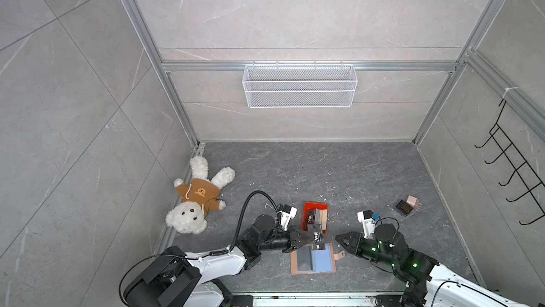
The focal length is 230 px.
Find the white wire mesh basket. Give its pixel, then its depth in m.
(264, 89), 0.903 m
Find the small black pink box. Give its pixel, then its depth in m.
(405, 207), 0.967 m
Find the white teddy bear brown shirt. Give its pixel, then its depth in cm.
(200, 194), 93.2 cm
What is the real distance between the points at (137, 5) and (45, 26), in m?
0.34
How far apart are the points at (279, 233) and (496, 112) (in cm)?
81.7
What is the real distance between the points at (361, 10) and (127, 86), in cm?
83.3
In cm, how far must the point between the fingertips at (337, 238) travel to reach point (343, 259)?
11.7
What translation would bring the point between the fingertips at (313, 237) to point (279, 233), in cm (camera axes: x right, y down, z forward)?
-11.1, -3.0, -5.1
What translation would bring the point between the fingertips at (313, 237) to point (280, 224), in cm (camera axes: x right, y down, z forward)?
-10.9, -5.5, -3.6
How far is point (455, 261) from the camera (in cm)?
85.2
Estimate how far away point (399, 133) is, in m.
1.25
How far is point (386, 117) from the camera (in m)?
1.15
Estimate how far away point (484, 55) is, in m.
0.84
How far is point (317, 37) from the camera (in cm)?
86.2
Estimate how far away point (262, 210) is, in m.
0.98
